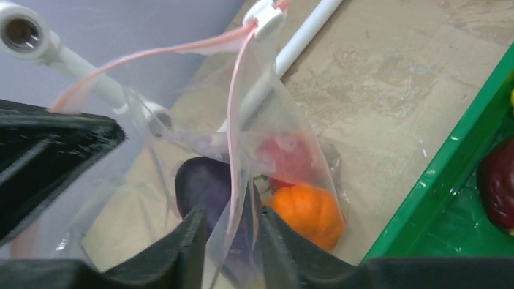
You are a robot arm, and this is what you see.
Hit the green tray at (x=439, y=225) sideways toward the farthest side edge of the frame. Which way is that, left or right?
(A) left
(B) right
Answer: A
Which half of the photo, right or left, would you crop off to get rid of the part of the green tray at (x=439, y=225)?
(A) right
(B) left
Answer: A
